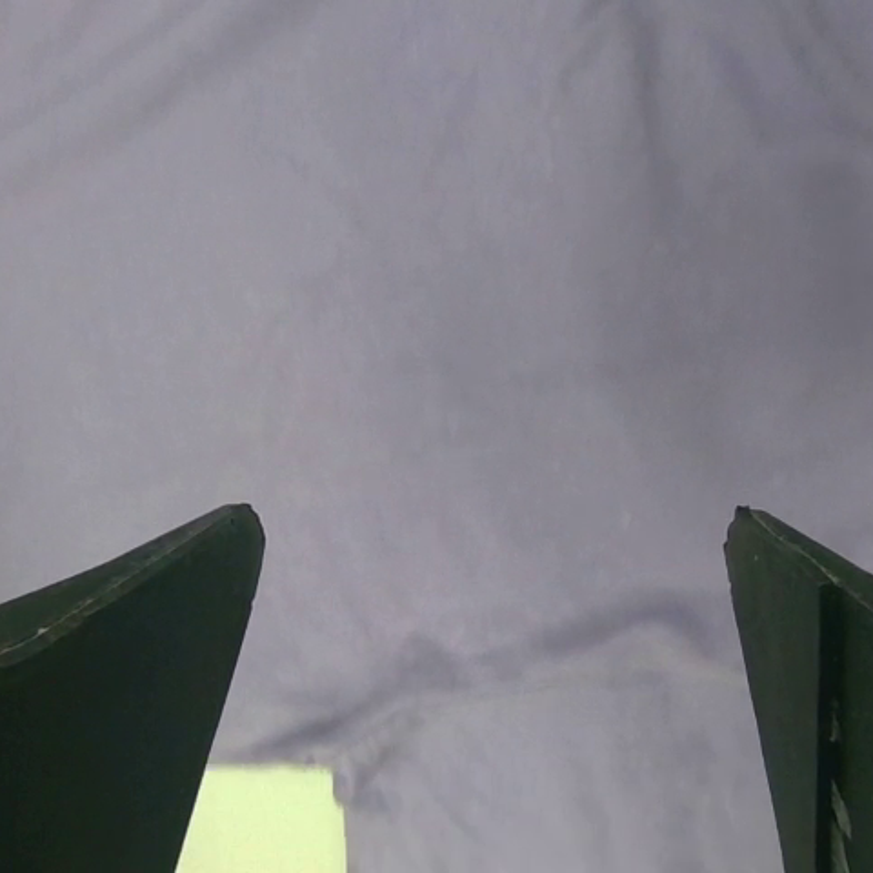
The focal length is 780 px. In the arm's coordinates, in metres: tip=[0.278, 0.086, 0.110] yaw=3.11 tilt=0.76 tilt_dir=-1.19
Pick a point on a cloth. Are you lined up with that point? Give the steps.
Cloth: pixel (497, 282)
Where the gripper would land if it went straight down: (612, 434)
Error right in the picture ≈ -0.036 m
Error up in the picture ≈ 0.046 m
Picture right, in the arm's axes = (cos(yaw), sin(yaw)) = (cos(3.11), sin(3.11)) = (-1.000, 0.032)
Picture up, in the arm's axes = (-sin(yaw), cos(yaw)) = (-0.032, -1.000)
Move = error right · picture right + error up · picture up = -0.036 · (-1.000, 0.032) + 0.046 · (-0.032, -1.000) = (0.035, -0.047) m
New position = tip + move = (0.278, 0.086) + (0.035, -0.047) = (0.313, 0.039) m
Distance to move = √(0.035² + (-0.047)²) = 0.059 m
Lined up (within 0.02 m)? 0.059 ≥ 0.02, so no
